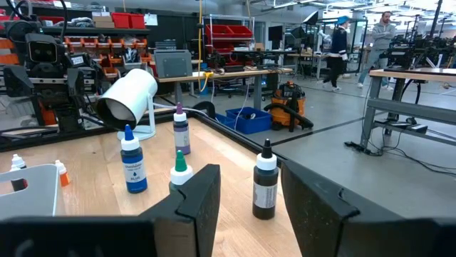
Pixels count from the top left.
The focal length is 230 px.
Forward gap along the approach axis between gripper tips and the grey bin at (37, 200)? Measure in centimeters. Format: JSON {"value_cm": 17.4}
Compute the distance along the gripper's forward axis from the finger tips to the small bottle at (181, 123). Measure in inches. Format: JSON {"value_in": 15.0}
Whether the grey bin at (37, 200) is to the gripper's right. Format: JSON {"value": false}
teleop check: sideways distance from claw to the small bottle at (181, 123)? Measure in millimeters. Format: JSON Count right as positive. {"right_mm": -116}
